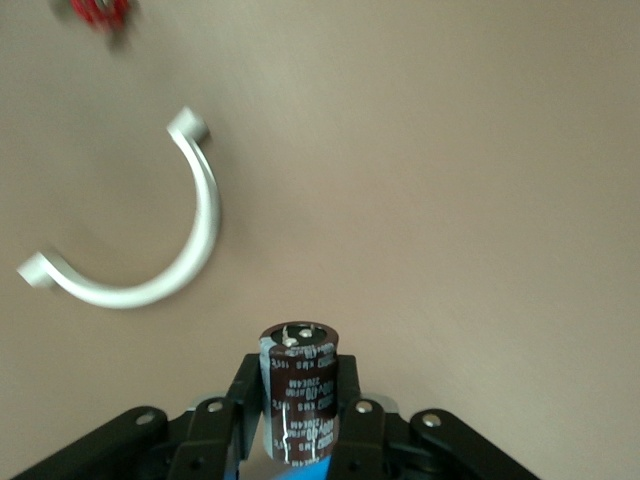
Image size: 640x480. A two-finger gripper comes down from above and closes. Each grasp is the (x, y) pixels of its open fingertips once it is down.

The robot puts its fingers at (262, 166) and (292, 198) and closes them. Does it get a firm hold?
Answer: No

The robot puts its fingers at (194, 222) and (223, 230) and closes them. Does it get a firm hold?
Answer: Yes

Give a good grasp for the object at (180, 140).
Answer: [[166, 257], [195, 289]]

